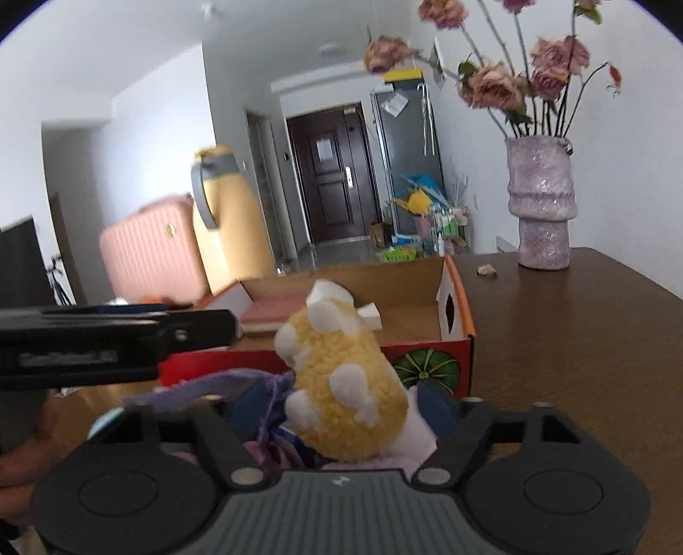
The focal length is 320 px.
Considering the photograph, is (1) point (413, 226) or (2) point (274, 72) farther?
(2) point (274, 72)

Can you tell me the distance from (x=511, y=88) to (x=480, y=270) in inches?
12.57

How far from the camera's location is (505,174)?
3.861 ft

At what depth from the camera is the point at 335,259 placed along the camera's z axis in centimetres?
405.2

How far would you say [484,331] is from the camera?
0.353 m

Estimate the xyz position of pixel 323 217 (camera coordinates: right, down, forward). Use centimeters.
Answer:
(-29.8, -139.4, 487.3)

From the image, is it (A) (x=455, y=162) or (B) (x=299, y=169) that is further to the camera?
(B) (x=299, y=169)

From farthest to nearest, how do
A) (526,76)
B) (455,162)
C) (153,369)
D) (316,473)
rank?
(455,162) → (526,76) → (153,369) → (316,473)

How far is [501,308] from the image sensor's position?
0.396m

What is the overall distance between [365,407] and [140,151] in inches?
143.43

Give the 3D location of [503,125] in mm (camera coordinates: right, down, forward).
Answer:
(674, -762, 1053)

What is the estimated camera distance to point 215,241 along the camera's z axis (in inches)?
21.04

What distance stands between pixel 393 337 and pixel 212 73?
3.342m

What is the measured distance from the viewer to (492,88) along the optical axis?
0.303 m

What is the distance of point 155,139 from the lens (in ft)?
8.178

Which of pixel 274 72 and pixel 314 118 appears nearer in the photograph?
pixel 274 72

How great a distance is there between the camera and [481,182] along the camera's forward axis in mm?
1570

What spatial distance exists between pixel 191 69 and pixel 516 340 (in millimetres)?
3419

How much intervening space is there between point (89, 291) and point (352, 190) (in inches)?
165.37

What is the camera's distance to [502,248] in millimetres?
1345

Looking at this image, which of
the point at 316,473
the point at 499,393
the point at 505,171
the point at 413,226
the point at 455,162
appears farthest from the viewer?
the point at 413,226

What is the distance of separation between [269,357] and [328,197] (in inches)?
188.99

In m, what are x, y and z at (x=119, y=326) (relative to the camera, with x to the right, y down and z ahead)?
(-0.079, 0.007, 0.093)
